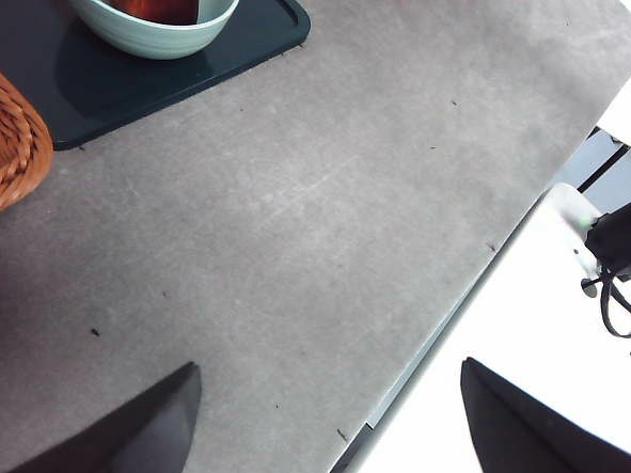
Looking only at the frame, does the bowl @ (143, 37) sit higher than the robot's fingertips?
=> Yes.
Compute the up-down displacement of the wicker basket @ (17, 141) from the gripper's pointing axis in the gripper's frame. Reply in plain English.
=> The wicker basket @ (17, 141) is 1.6 inches up.
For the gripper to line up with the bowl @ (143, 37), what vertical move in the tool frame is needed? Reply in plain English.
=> That's 3.7 inches up, gripper frame.
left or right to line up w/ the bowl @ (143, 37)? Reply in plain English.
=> Left, I think.
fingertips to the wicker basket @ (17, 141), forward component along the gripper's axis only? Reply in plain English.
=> Approximately 5.3 inches.
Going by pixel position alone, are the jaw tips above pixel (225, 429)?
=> Yes.
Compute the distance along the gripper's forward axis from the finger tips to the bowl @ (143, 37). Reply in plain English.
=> Around 9.2 inches to go.
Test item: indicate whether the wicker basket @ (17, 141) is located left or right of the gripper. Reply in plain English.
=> Left, as far as I can tell.
